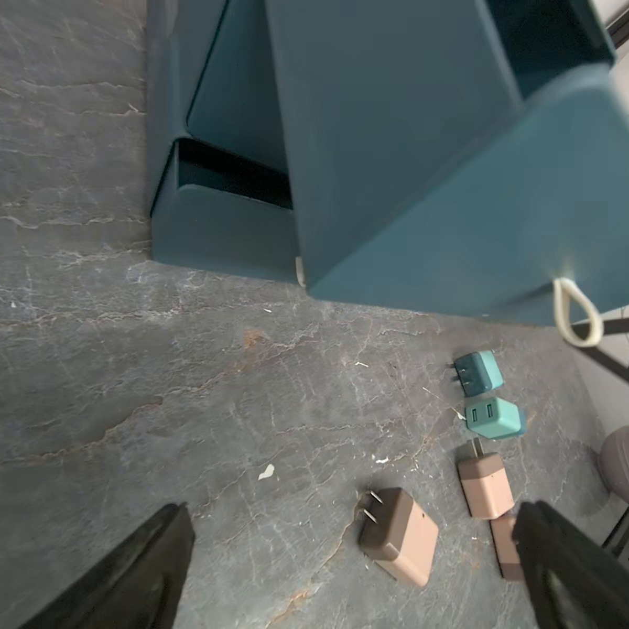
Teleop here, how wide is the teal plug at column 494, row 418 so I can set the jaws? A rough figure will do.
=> Looks like 0.06 meters.
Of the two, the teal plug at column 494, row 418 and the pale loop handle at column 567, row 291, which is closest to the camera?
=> Closer: the pale loop handle
